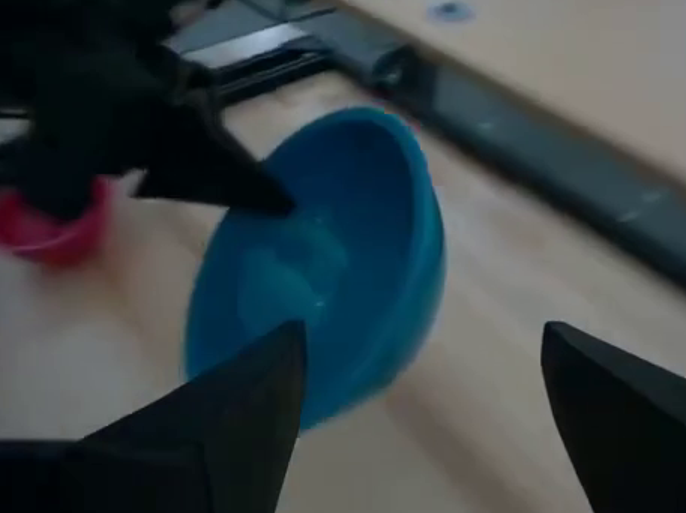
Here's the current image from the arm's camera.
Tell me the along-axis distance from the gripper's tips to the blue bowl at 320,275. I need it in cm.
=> 14.0 centimetres
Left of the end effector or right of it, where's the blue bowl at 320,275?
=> left
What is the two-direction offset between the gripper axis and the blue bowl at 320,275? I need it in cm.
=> left 3.9 centimetres; down 4.5 centimetres
